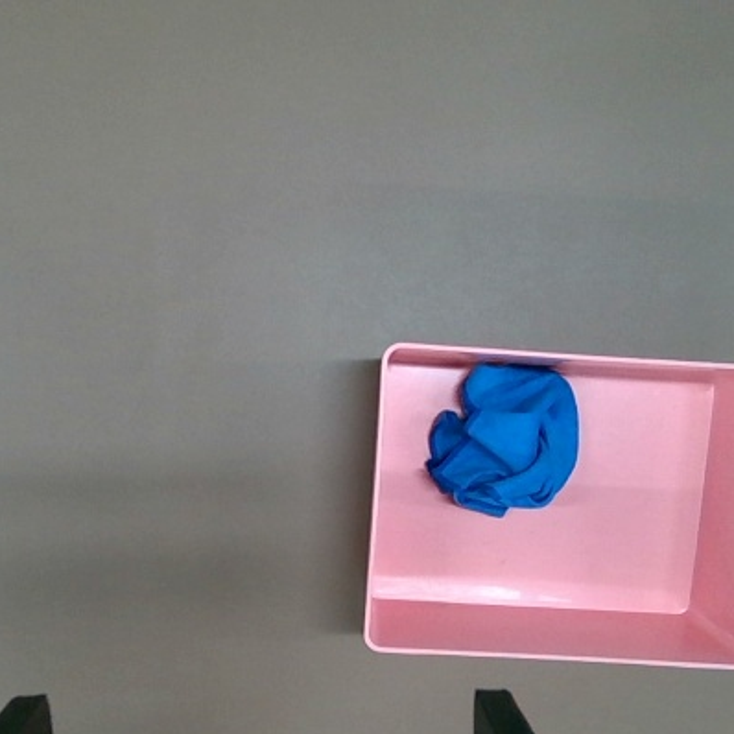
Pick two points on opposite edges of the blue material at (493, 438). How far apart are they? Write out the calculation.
Actual span: about 12.7 cm
Opposite edges: (432, 431), (577, 449)
Span in the image = sqrt((577 - 432)^2 + (449 - 431)^2) = 146 px
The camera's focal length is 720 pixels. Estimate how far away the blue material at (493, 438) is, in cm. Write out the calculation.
Distance = focal length * actual span / span in the image = 720 * 12.7 / 146 = 62.6 cm
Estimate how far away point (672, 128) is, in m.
0.616
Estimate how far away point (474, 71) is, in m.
0.611
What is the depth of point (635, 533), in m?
0.658
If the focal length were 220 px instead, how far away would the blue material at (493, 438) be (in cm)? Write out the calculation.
Distance = focal length * actual span / span in the image = 220 * 12.7 / 146 = 19.1 cm
